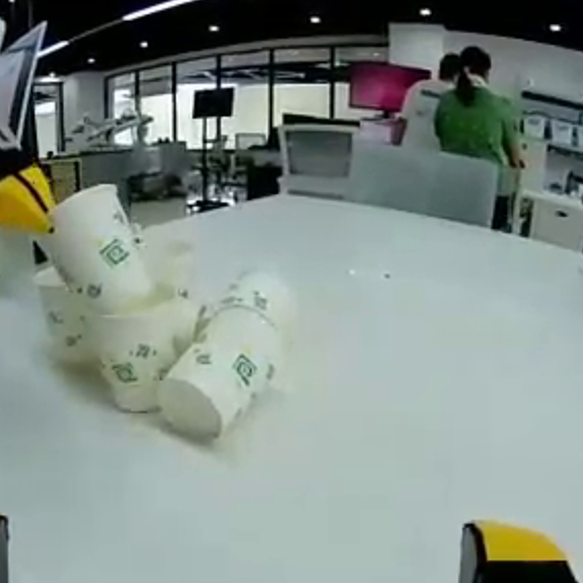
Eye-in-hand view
> the white paper cup near [91, 246] how wide
I need it in inches. No need to be exact. Spell it out.
two inches
> Length of the white paper cup near [91, 246] (longest side), in inches? No need to be exact. Spell it out.
three inches
